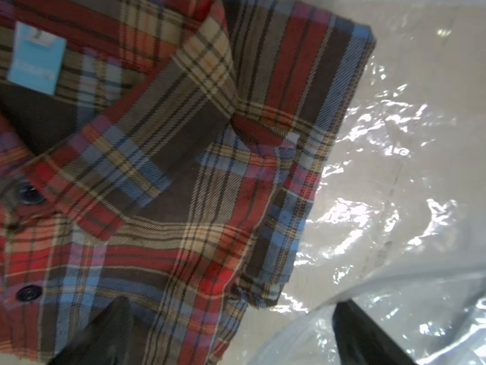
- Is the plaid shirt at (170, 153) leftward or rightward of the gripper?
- left
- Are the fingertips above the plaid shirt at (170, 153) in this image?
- no
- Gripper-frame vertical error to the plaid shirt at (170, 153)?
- up: 4.1 cm
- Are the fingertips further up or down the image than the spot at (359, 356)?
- up
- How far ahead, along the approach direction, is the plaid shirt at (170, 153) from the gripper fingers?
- about 5.1 cm
